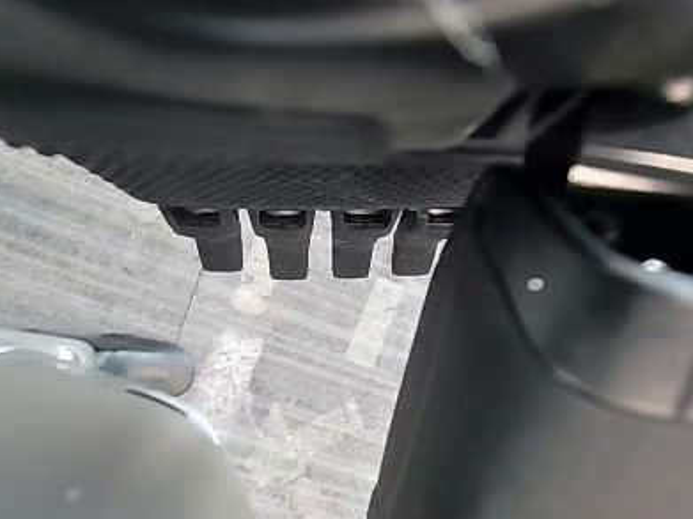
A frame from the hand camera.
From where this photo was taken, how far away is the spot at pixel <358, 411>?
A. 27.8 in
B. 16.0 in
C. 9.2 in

A. 27.8 in

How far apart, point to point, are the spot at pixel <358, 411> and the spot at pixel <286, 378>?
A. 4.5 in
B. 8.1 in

A. 4.5 in

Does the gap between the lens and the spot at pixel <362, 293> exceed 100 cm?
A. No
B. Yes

A. No

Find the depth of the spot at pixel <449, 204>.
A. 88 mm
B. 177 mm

A. 88 mm

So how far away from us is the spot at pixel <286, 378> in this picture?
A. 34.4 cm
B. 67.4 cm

B. 67.4 cm

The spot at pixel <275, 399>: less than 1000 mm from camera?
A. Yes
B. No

A. Yes

